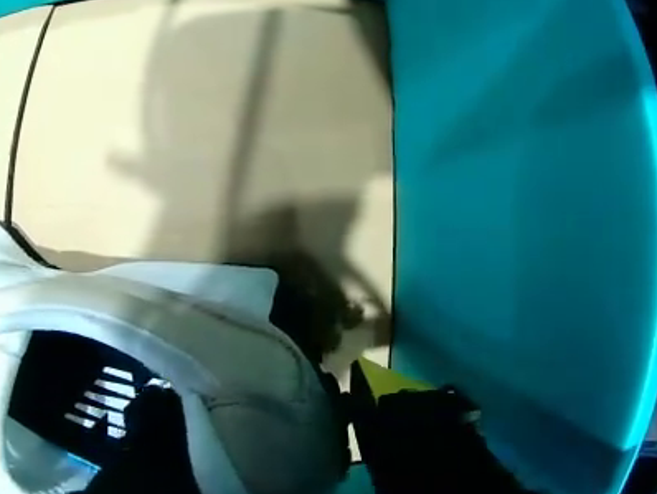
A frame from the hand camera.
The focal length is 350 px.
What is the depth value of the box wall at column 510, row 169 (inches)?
around 3.4 inches
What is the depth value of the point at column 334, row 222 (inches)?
around 6.6 inches
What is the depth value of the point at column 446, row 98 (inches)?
around 4.7 inches
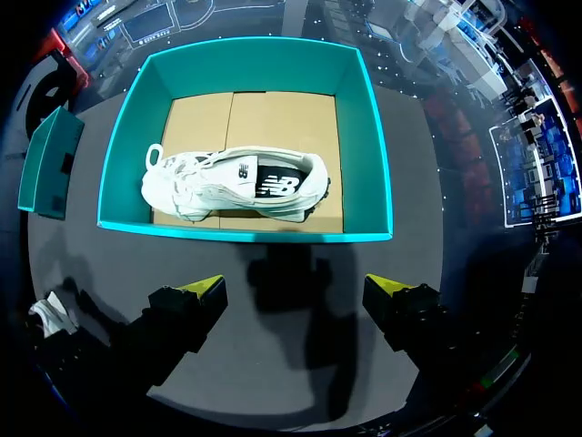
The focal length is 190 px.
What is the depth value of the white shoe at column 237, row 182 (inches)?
around 8.6 inches
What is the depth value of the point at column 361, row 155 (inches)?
around 10.1 inches
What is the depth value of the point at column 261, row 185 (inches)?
around 10.5 inches
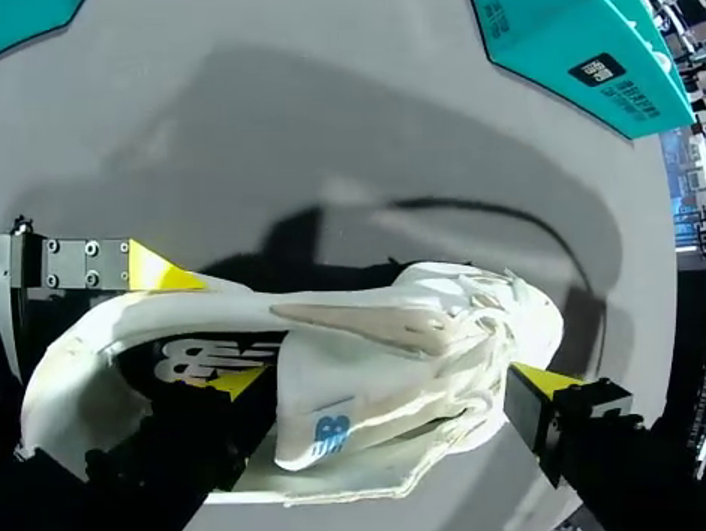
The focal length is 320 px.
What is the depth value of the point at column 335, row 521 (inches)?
around 7.2 inches
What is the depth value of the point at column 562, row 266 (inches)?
around 10.4 inches
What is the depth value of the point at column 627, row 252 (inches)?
around 12.7 inches
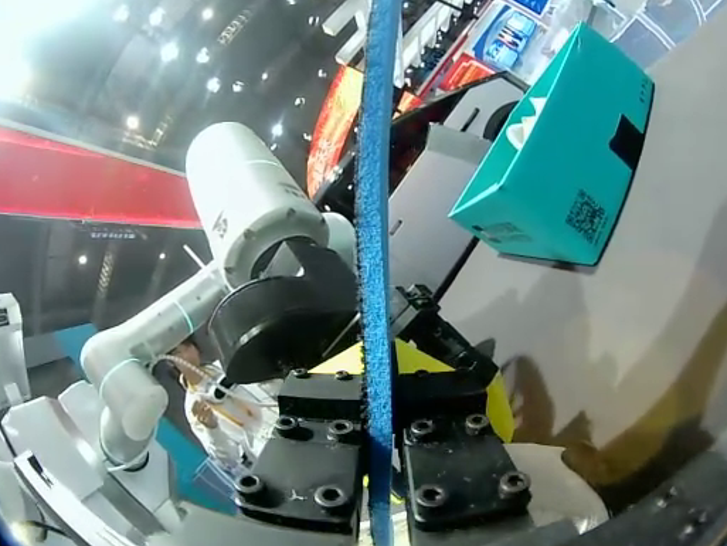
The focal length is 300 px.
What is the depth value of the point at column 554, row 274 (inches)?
around 12.9 inches
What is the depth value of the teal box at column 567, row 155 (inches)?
around 9.3 inches
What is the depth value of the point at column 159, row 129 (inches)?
around 159.4 inches
